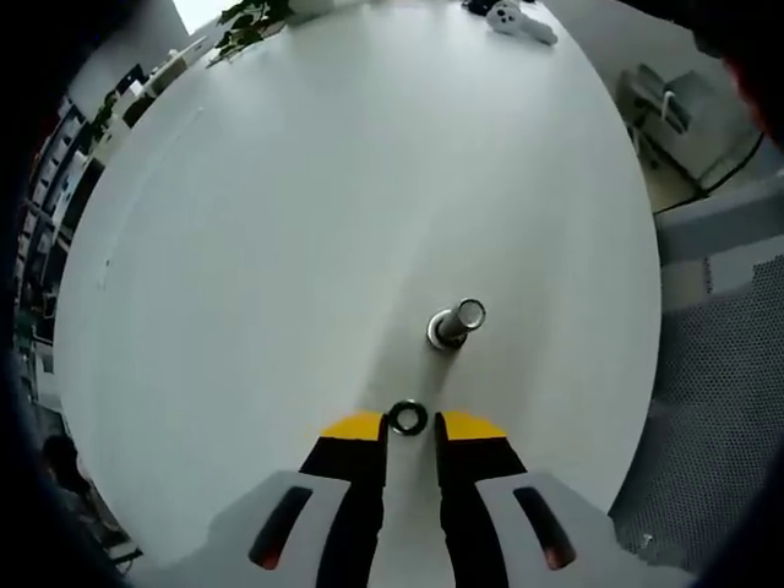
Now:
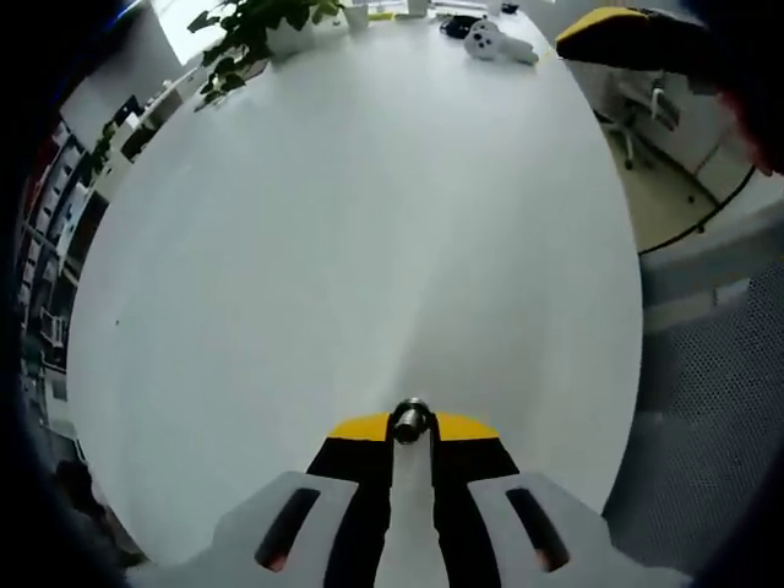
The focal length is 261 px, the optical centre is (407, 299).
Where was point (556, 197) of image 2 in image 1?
[575, 156]
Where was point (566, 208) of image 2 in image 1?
[584, 167]
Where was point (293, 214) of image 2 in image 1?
[310, 150]
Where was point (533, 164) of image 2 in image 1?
[552, 126]
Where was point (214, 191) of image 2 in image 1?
[223, 137]
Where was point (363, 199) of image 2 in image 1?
[385, 137]
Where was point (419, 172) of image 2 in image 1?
[443, 119]
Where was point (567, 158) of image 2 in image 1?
[583, 127]
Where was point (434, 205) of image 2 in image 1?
[459, 147]
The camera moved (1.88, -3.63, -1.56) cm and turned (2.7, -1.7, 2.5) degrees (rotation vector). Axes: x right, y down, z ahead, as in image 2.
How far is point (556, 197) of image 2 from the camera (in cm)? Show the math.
Same point in image 1: (575, 156)
Lens distortion: too large to triangulate
Depth ≈ 18.4 cm
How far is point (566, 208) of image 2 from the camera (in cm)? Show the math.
Same point in image 1: (584, 167)
Lens distortion: too large to triangulate
Depth ≈ 18.0 cm
